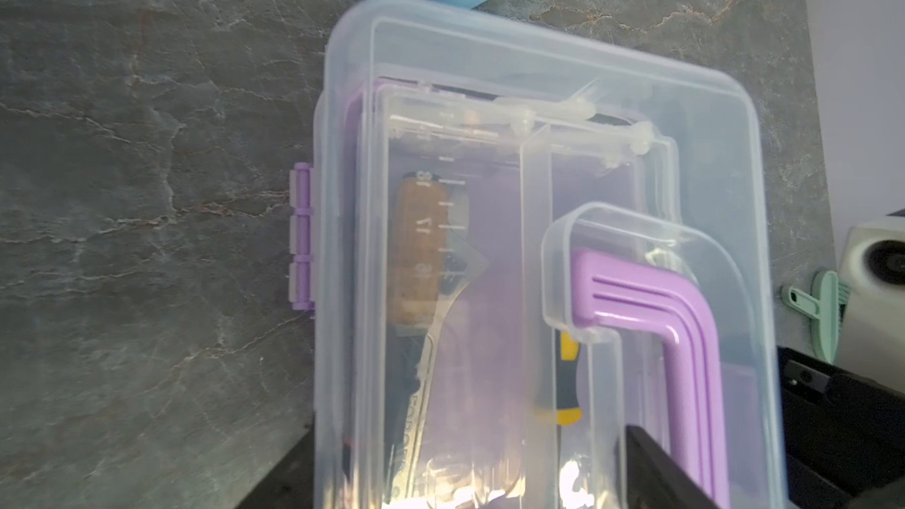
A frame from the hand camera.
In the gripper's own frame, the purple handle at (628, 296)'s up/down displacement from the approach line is 0.031 meters up.
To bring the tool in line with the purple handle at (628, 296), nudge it right.
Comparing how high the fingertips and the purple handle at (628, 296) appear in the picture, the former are lower.
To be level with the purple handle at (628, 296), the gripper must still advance 0.024 meters.
